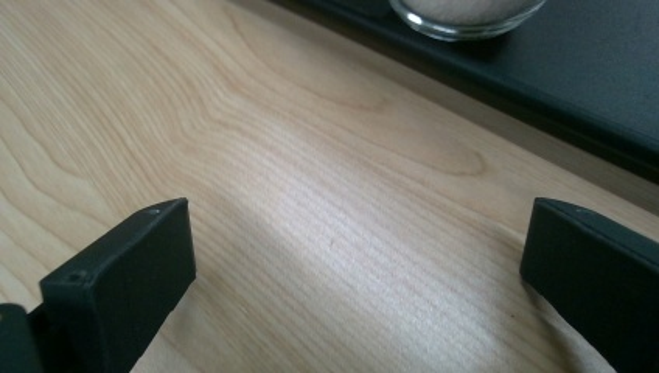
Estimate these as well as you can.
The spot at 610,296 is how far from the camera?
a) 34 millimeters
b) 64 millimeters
b

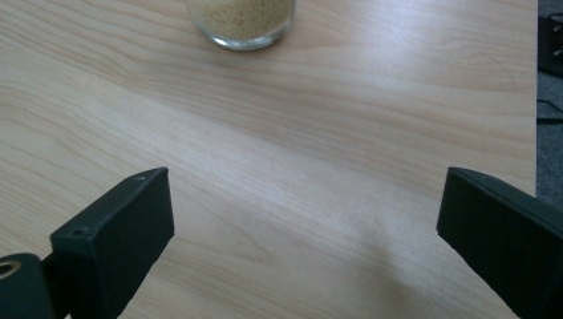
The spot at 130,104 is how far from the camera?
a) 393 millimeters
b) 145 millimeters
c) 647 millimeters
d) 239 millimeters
b

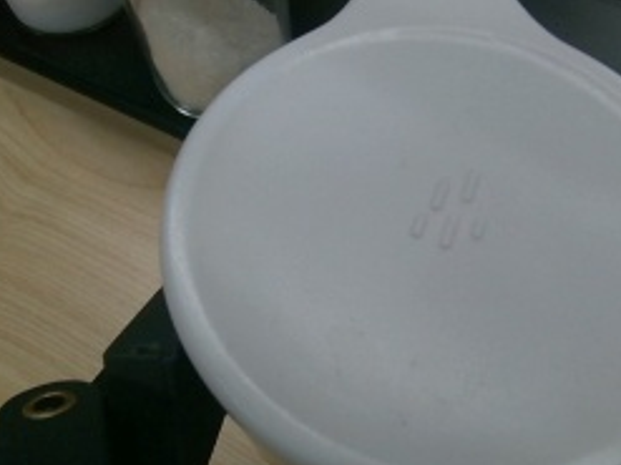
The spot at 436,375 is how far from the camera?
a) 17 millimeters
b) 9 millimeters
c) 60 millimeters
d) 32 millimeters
c

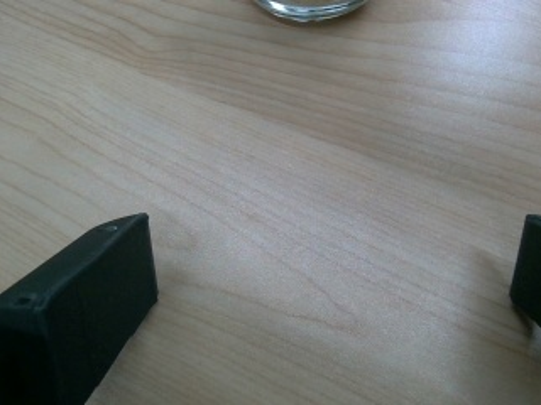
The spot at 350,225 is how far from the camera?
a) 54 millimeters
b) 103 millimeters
b

